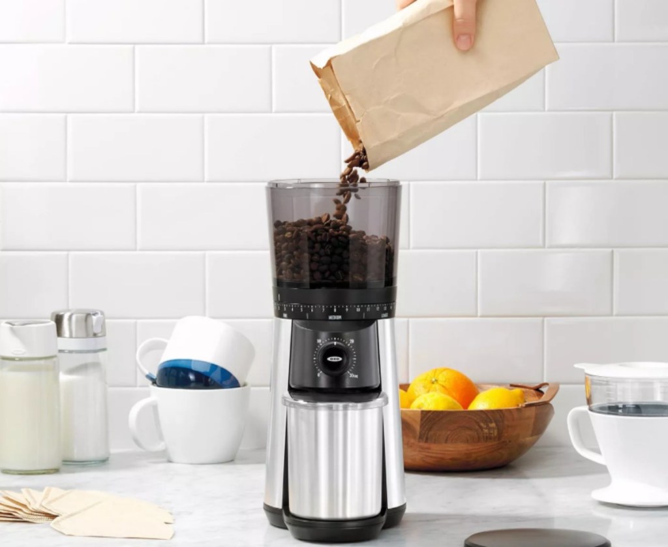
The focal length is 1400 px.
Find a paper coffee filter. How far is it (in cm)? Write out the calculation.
Location: (113, 521)
Edge pixels: (51, 523), (172, 527)
Span in pixels = √((172 − 51)² + (527 − 523)²) = 121 px
Real span ≈ 13.6 cm
Depth = focal length × real span / span in pixels = 1400 × 13.6 / 121 = 157.4 cm
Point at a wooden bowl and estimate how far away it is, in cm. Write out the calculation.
Location: (475, 433)
Edge pixels: (404, 452), (553, 414)
Span in pixels = √((553 − 404)² + (452 − 414)²) = 154 px
Real span ≈ 19.7 cm
Depth = focal length × real span / span in pixels = 1400 × 19.7 / 154 = 179.1 cm
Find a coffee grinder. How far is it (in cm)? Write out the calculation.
Location: (333, 361)
Edge pixels: (333, 180), (336, 541)
Span in pixels = √((336 − 333)² + (541 − 180)²) = 361 px
Real span ≈ 39.3 cm
Depth = focal length × real span / span in pixels = 1400 × 39.3 / 361 = 152.4 cm
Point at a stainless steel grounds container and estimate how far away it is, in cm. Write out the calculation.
Location: (334, 459)
Edge pixels: (334, 403), (334, 519)
Span in pixels = 519 − 403 = 116 px
Real span ≈ 12.4 cm
Depth = focal length × real span / span in pixels = 1400 × 12.4 / 116 = 149.7 cm
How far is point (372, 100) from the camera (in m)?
1.51
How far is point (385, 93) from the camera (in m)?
1.51
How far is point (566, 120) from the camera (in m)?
2.01
